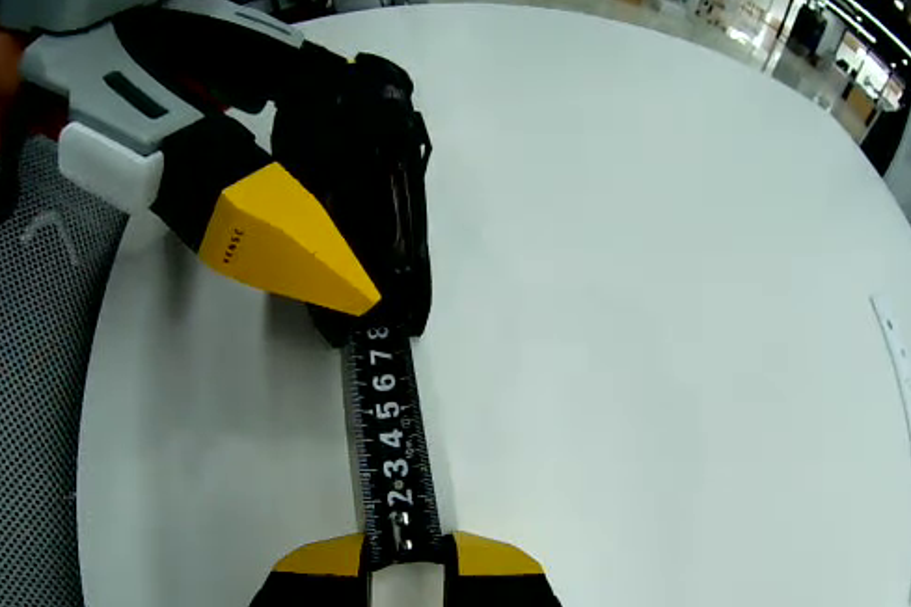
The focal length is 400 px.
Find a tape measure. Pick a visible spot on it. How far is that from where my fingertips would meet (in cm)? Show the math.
Where the fingertips would meet: at (420, 519), depth: about 12.5 cm
Tape measure: at (401, 527), depth: about 10.8 cm
Forward = object depth - fingertip depth = 10.8 - 12.5 = -1.7 cm
Right of the fingertips: about -0.6 cm
Down from the fingertips: about -0.6 cm
Total distance = sqrt(forward^2 + right^2 + down^2) = sqrt((-1.7)^2 + (-0.6)^2 + (-0.6)^2) = 1.9 cm
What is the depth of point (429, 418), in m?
0.144
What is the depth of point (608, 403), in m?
0.143
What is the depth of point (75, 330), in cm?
17.8
